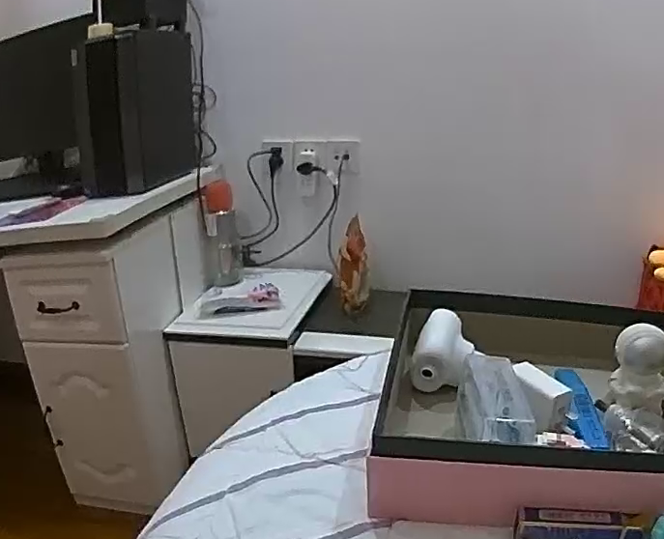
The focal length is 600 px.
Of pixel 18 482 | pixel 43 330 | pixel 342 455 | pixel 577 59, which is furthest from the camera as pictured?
pixel 18 482

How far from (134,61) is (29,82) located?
45.5cm

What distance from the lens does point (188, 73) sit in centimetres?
141.2

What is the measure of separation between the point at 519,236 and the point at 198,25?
0.993 m

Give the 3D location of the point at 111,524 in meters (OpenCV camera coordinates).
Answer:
(-0.560, 0.591, 1.298)

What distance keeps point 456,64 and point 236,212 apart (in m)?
0.676

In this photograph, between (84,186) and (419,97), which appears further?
(419,97)

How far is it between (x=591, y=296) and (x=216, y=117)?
1079 mm

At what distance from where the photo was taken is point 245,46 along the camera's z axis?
4.772ft

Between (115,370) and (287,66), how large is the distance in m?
0.828

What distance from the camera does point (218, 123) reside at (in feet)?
5.032

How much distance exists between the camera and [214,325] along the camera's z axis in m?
1.305

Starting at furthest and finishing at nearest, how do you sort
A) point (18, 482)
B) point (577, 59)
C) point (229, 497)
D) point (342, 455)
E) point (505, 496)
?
point (18, 482) → point (577, 59) → point (342, 455) → point (229, 497) → point (505, 496)

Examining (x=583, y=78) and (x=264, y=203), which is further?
(x=264, y=203)

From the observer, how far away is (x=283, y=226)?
1.571 metres

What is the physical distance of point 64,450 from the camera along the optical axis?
1305 millimetres

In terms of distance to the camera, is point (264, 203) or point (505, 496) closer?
point (505, 496)

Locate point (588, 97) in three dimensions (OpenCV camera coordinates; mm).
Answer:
(588, -442, 1304)

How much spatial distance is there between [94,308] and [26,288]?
0.176 meters

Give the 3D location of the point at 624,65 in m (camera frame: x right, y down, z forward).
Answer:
(0.666, -0.528, 1.255)

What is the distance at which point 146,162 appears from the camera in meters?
1.291

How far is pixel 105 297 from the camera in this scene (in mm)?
1127

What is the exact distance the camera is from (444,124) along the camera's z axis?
1409 millimetres
